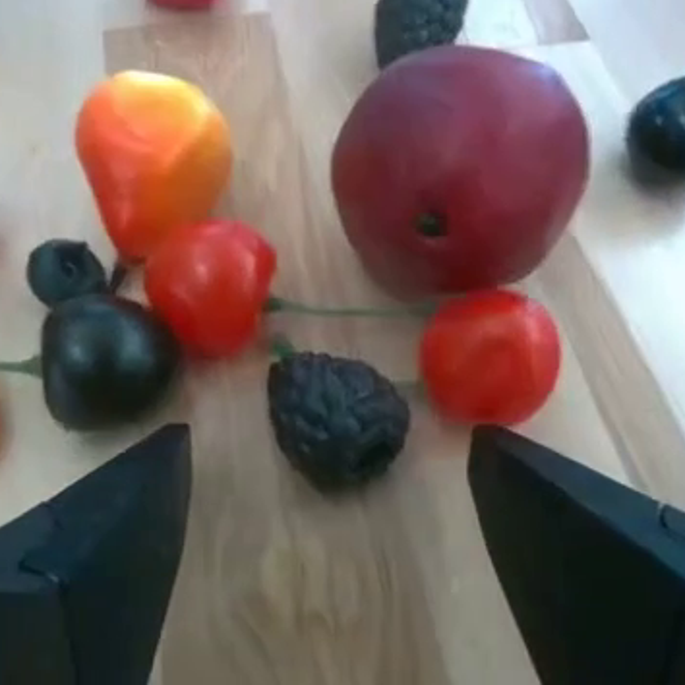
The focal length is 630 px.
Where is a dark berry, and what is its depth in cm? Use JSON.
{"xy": [337, 415], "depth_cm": 10.6}
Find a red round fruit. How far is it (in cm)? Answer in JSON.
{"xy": [459, 138], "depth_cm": 10.6}
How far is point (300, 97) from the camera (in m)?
0.162
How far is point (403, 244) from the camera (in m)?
0.113
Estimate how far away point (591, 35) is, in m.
0.176
